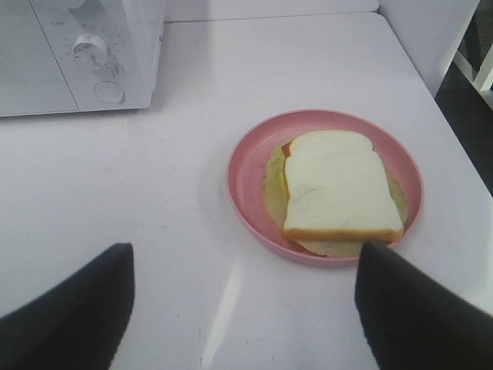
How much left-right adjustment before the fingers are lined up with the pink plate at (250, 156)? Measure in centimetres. Right 1.2 cm.
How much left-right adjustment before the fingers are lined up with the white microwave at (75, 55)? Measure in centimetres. Left 18.1 cm.
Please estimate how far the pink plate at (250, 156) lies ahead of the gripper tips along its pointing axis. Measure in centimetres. 33.5 cm.
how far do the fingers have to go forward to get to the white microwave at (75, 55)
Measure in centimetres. 34.7 cm.
